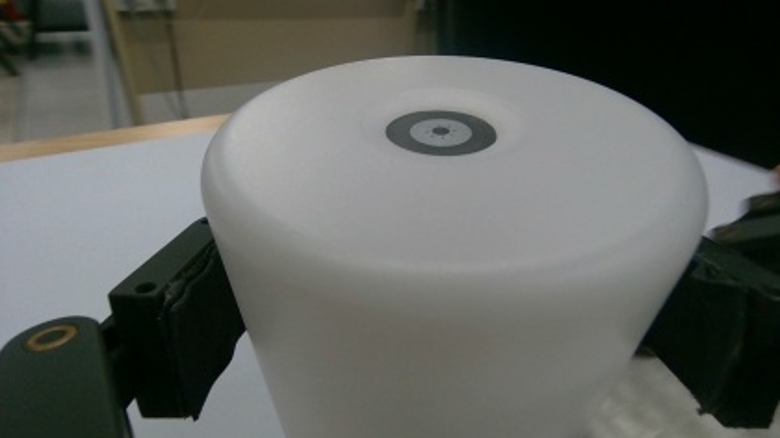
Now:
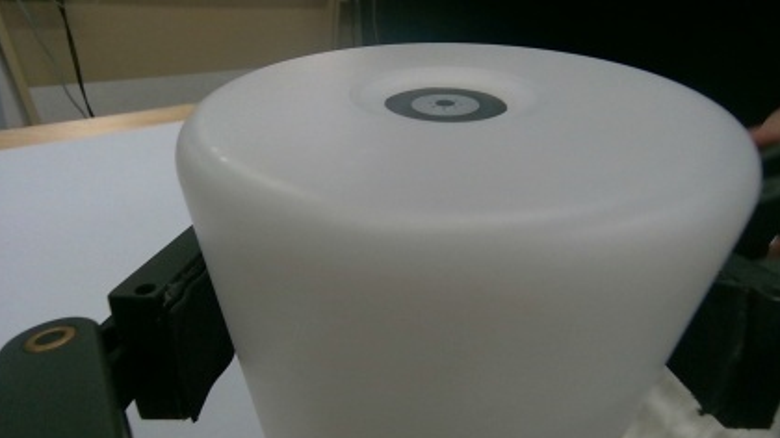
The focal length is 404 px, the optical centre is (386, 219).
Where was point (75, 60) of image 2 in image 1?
[175, 70]
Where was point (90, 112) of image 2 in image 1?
[183, 114]
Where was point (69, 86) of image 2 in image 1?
[169, 93]
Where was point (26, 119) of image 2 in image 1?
[135, 121]
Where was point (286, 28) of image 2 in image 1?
[363, 37]
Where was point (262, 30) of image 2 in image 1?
[340, 39]
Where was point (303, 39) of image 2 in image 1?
[378, 47]
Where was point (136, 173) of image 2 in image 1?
hidden
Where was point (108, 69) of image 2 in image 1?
[202, 77]
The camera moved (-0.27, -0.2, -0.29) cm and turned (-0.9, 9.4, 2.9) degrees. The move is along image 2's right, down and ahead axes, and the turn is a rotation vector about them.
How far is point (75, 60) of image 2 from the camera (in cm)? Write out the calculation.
Match in image 1: (175, 70)
Lens distortion: small
Without the rotation = (175, 70) rotated by (0.9, -9.4, -2.9) degrees = (71, 60)
Disparity in x = 71 - 75 = -4 px, too small to triangulate
Depth ≈ 123.1 cm
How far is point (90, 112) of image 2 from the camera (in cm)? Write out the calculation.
Match in image 1: (183, 114)
Lens distortion: small
Without the rotation = (183, 114) rotated by (0.9, -9.4, -2.9) degrees = (84, 109)
Disparity in x = 84 - 90 = -6 px, too small to triangulate
Depth ≈ 134.1 cm
